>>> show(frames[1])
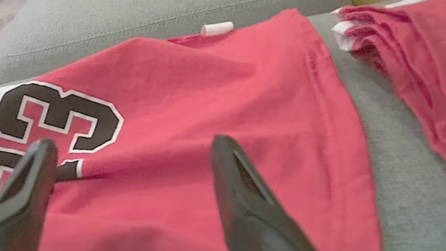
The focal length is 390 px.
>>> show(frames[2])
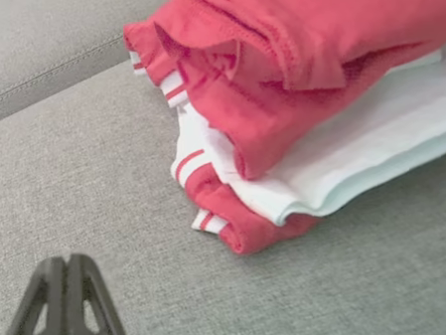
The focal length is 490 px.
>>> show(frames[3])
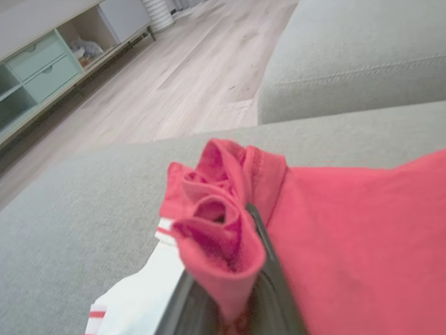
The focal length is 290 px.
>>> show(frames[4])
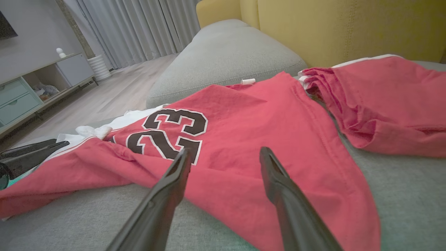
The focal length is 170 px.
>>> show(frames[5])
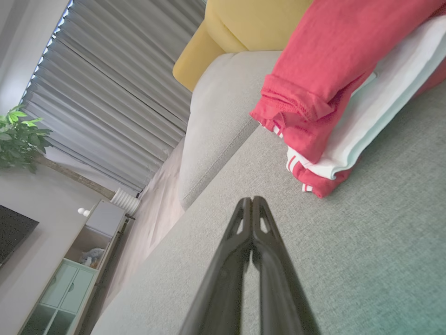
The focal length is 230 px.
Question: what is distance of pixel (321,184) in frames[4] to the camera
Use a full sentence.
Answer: The distance from the camera to pixel (321,184) in frames[4] is 128 mm.

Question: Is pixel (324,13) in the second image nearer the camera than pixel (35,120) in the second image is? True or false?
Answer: true

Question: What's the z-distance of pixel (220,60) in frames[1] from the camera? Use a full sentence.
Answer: Seen from the camera, pixel (220,60) in frames[1] lies at a depth of 284 mm.

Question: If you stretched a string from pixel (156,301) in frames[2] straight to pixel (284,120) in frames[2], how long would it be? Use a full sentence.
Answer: Pixel (284,120) in frames[2] lies at a distance from pixel (156,301) in frames[2] of about 74 mm.

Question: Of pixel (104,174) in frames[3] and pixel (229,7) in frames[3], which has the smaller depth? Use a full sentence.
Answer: Comparing pixel (104,174) in frames[3] with pixel (229,7) in frames[3], the nearer to the camera is pixel (104,174) in frames[3].

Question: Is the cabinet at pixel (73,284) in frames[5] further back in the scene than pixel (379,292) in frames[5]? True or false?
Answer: true

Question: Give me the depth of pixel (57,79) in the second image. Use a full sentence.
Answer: Measured from the camera, pixel (57,79) in the second image is 548 mm away.

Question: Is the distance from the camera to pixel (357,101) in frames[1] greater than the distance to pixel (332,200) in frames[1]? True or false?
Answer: true

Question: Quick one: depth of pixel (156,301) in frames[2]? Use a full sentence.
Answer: The range from the camera to pixel (156,301) in frames[2] is 172 mm.

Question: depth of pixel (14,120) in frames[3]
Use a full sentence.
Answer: The z-distance from the camera to pixel (14,120) in frames[3] is 1815 mm.

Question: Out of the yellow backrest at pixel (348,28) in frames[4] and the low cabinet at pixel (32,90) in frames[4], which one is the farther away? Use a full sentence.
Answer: Of the yellow backrest at pixel (348,28) in frames[4] and the low cabinet at pixel (32,90) in frames[4], the one sitting further away is the low cabinet.

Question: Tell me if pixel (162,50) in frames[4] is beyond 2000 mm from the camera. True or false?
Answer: true

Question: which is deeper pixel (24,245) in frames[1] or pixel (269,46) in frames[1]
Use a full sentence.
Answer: Comparing pixel (24,245) in frames[1] with pixel (269,46) in frames[1], the object at greater depth is pixel (269,46) in frames[1].

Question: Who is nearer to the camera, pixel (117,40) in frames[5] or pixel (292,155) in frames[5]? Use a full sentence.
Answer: Of pixel (292,155) in frames[5] and pixel (117,40) in frames[5], the one nearer the lens is pixel (292,155) in frames[5].

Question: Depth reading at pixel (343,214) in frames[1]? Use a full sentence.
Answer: Pixel (343,214) in frames[1] lies at roughly 177 mm from the camera.

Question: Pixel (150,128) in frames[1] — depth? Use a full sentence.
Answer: The range from the camera to pixel (150,128) in frames[1] is 236 mm.

